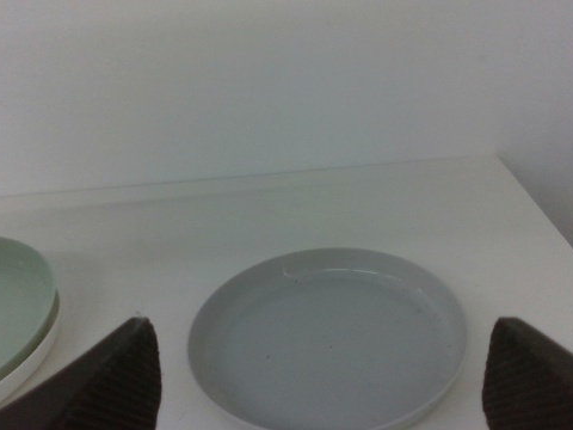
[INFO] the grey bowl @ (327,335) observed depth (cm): 38
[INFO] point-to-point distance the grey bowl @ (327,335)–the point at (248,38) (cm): 34
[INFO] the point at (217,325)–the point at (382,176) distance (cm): 30
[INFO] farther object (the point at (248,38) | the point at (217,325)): point at (248,38)
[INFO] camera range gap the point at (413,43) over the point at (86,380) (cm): 49
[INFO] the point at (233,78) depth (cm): 60
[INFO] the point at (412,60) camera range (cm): 58
